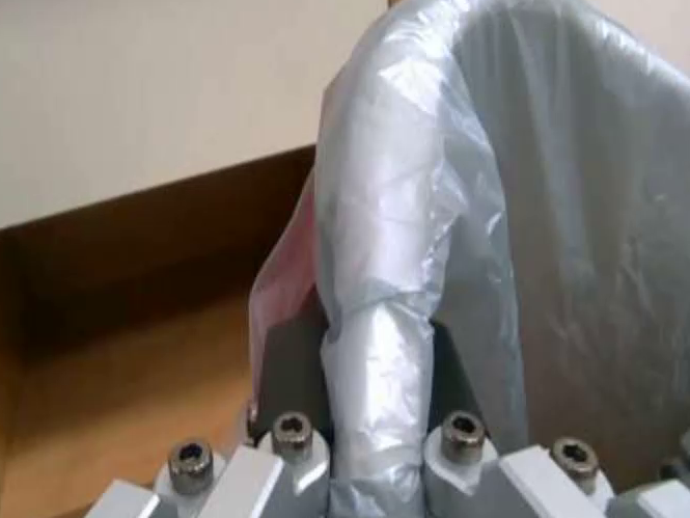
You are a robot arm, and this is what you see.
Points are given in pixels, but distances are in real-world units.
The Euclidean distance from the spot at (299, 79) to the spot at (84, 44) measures 0.14 m.
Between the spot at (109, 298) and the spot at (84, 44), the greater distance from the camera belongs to the spot at (109, 298).
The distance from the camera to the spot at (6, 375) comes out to 0.49 m.
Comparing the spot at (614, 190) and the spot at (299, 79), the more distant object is the spot at (299, 79).
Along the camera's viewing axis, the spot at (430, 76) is 0.11 m out.
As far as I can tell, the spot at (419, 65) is 0.11 m from the camera.
